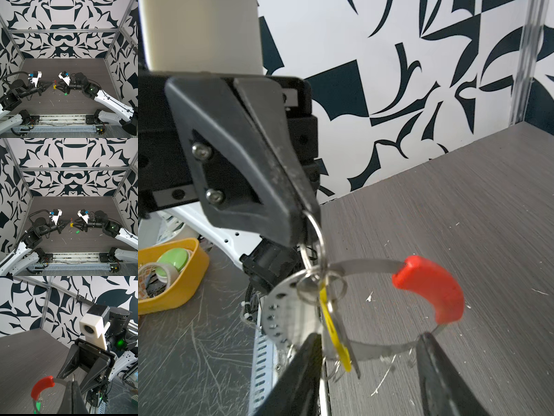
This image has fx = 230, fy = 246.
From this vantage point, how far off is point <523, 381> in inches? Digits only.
11.4
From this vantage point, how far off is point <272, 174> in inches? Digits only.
3.3
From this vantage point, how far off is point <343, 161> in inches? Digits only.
28.3
